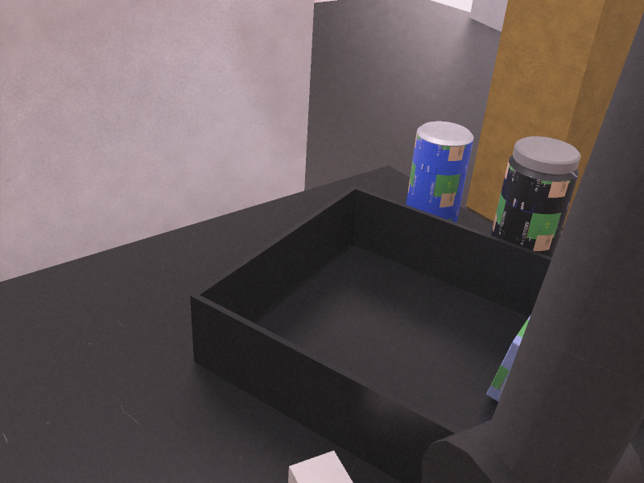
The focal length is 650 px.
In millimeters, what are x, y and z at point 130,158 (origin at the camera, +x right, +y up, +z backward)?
(-274, 120, -939)

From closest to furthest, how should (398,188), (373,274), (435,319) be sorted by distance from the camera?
1. (435,319)
2. (373,274)
3. (398,188)

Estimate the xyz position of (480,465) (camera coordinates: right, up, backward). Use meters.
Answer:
(0.073, -0.103, -0.301)

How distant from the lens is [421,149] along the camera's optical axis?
758 mm

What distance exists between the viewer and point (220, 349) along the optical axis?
1.826 ft

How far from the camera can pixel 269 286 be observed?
64.3 cm

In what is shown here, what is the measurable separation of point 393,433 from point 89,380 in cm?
26.6

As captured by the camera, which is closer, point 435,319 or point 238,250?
point 435,319

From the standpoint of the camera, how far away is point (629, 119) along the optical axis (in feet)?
0.682

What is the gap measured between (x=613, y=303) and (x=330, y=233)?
0.492 m

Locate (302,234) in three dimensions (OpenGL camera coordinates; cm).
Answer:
(-2.0, 0.7, -66.2)

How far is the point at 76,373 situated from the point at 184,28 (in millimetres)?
524

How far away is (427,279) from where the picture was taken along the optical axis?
2.342ft

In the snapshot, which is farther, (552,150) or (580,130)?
(580,130)

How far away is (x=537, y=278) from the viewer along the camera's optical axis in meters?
0.645

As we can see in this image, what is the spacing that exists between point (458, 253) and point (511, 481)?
0.405 metres

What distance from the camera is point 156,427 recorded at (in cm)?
52.4

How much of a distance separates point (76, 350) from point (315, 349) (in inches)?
8.50

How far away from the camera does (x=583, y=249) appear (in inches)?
9.26

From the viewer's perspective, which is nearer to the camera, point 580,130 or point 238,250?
point 238,250

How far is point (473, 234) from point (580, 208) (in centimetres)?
43.3

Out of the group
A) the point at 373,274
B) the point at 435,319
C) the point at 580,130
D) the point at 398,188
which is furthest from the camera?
the point at 580,130

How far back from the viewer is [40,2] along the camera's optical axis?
0.772 m
